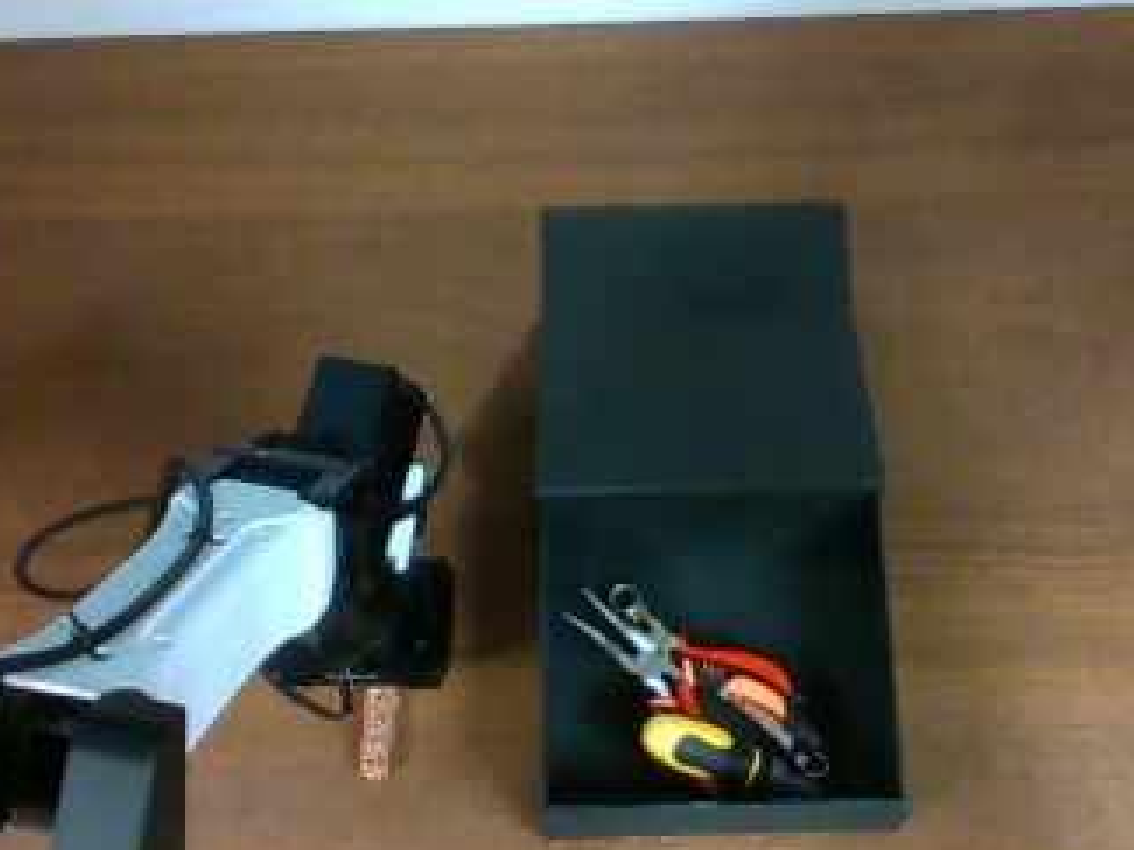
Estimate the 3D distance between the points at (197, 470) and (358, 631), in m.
0.15
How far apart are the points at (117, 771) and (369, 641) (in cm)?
33.8
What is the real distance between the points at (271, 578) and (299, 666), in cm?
23.6
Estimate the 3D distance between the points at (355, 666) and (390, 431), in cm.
13.6
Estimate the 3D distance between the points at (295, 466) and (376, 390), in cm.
8.8
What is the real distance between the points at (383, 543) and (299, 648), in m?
0.15
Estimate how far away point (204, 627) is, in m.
0.55
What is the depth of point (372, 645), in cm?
81.1
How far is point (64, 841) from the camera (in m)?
0.47
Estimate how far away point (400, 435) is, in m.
0.78
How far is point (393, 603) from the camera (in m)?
0.81
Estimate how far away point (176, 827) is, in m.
0.49
